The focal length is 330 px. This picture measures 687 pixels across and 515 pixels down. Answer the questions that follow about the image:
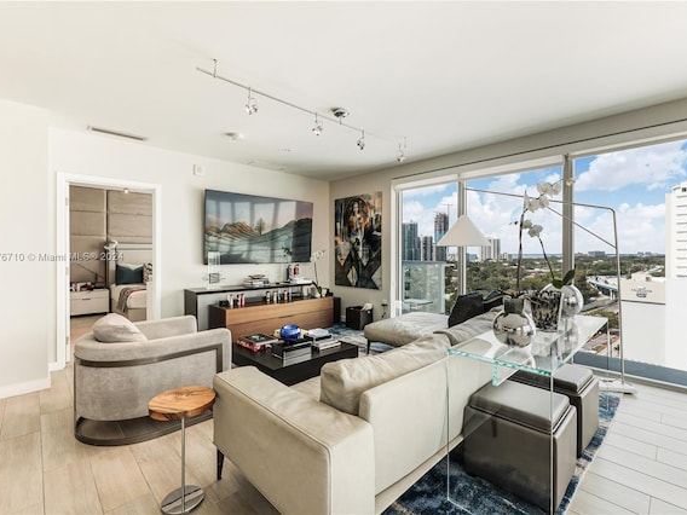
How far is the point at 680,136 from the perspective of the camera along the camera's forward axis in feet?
9.38

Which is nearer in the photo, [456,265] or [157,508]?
[157,508]

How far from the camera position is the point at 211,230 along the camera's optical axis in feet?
15.5

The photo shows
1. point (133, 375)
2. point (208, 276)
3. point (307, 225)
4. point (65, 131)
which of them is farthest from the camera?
point (307, 225)

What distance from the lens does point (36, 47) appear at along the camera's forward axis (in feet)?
7.27

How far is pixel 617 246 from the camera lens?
2903 mm

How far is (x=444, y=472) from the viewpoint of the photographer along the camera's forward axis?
74.7 inches

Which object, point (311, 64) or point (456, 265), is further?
point (456, 265)

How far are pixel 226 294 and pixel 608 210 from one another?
4.73m

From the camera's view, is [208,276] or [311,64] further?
[208,276]

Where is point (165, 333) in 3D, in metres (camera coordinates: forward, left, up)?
(3.01, 1.61, -0.68)

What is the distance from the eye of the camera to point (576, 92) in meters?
2.67

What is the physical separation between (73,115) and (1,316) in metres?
1.98

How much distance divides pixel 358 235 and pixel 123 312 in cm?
426

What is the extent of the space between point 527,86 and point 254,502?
342 cm

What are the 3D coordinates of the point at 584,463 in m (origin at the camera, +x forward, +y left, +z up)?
(1.93, -1.48, -1.26)

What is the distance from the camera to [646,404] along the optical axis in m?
2.66

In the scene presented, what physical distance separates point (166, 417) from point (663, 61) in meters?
3.82

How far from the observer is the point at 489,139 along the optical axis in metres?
3.85

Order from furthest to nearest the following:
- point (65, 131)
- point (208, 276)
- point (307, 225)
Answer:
point (307, 225)
point (208, 276)
point (65, 131)

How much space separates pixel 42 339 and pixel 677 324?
6.02 metres

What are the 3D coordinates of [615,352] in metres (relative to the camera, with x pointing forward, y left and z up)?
(3.30, -2.85, -0.99)

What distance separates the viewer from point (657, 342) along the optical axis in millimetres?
3090
